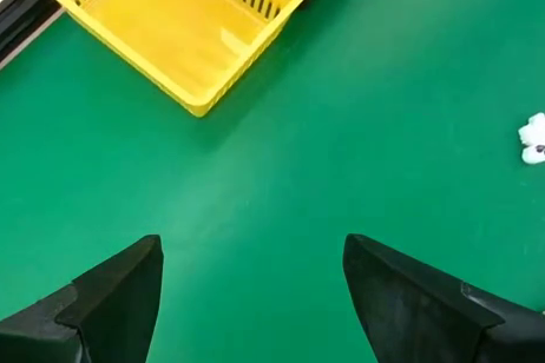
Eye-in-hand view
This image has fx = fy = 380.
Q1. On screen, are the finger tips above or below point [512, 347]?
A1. Above.

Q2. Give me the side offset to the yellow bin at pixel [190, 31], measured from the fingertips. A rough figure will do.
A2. Left: 30 mm.

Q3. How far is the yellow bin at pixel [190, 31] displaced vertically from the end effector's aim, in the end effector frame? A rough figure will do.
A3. Up: 67 mm.

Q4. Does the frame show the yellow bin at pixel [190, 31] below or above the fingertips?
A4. Above.

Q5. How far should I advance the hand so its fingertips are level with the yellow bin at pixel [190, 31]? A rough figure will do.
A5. Approx. 193 mm.

